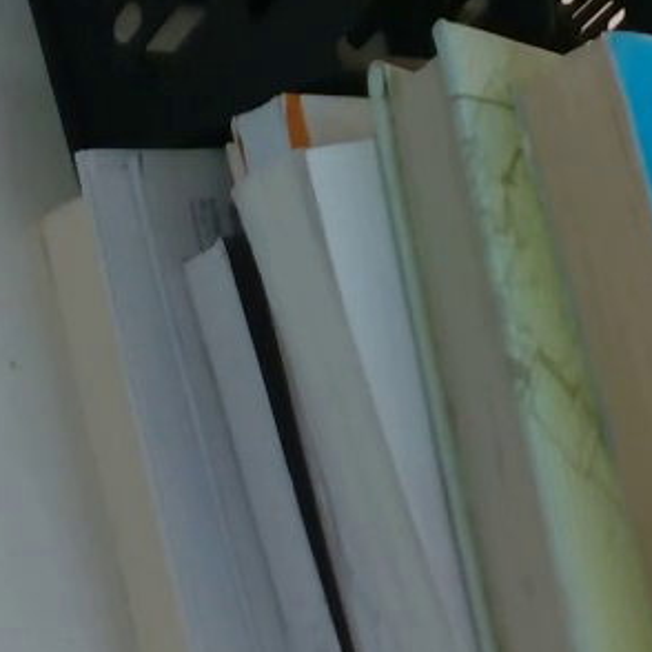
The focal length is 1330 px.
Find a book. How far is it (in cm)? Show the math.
Pixel: (526, 460)
Edges: (438, 418), (591, 389)
Apparent size = √((591 − 438)² + (418 − 389)²) = 156 px
Actual size ≈ 3.2 cm
Depth = focal length × actual size / apparent size = 1330 × 3.2 / 156 = 27.3 cm
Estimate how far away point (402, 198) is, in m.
0.282
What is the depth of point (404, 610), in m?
0.271
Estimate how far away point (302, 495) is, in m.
0.302
